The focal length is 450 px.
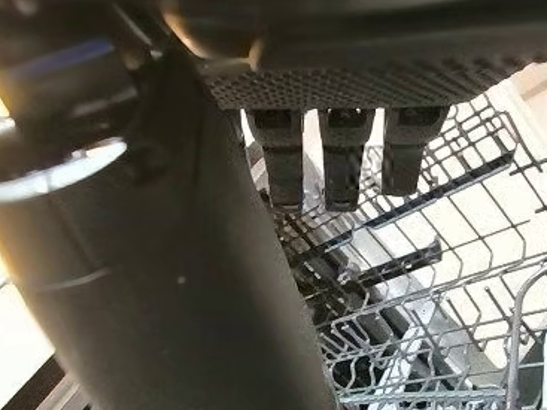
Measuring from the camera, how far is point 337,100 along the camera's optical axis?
99 mm

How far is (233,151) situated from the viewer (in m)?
0.065

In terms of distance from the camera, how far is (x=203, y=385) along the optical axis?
0.063m

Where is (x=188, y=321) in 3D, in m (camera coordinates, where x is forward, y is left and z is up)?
(0.060, 0.012, -0.016)

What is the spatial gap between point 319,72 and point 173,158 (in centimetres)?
3.8

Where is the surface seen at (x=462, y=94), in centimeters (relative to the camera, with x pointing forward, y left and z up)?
(9.0, -3.6, 2.1)

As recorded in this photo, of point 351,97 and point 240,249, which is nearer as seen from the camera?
point 240,249

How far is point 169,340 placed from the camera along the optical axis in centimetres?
6.0

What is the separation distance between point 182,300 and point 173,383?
13 mm

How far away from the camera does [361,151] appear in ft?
0.507

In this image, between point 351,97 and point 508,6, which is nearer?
point 508,6

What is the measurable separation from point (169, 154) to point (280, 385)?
39mm

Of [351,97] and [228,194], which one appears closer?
[228,194]

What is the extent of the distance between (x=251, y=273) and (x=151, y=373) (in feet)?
0.064

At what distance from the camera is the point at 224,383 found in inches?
2.51

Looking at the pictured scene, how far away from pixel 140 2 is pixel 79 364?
0.155ft

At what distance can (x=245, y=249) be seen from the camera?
2.55 inches

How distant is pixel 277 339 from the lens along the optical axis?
0.068 meters

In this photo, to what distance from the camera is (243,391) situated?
65 millimetres

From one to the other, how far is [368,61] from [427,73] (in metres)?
0.015

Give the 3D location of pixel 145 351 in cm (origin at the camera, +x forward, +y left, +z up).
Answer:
(6.0, 1.7, -2.0)
